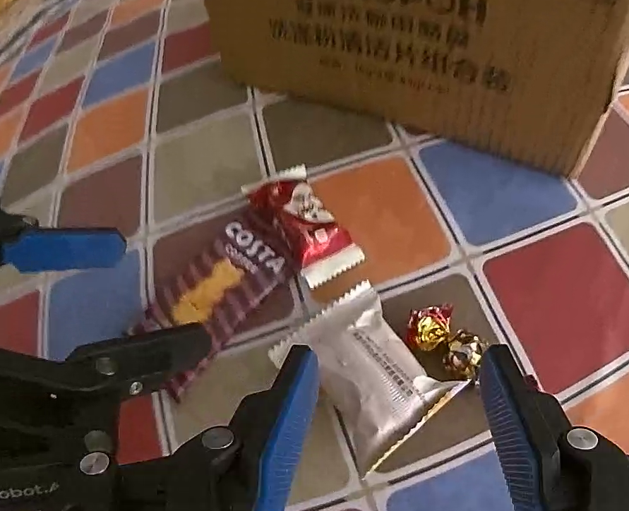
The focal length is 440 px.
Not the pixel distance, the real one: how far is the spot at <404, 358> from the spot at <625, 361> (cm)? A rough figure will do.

10 centimetres.

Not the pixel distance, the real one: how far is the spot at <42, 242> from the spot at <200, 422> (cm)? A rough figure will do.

10 centimetres.

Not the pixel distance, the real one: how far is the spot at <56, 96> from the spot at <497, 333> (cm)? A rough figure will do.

41 centimetres.

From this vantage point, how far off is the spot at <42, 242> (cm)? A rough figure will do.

15 centimetres.

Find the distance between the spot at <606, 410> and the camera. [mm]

140 millimetres.

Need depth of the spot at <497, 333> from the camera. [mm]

168 millimetres.

